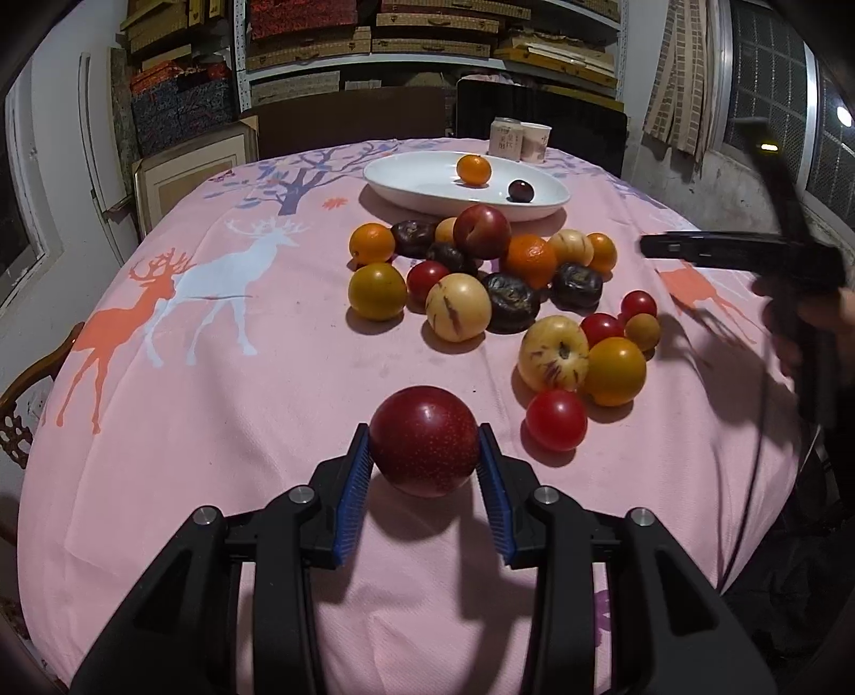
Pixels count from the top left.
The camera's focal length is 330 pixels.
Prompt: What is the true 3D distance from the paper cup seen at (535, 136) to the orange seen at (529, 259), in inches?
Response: 19.8 inches

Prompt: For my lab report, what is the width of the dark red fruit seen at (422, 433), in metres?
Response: 0.035 metres

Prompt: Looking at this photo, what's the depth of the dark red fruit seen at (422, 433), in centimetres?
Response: 9.6 centimetres

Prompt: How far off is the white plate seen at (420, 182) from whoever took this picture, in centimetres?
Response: 40.1 centimetres

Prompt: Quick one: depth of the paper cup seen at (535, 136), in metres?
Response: 0.529 metres

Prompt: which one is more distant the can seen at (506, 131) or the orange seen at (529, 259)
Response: The can

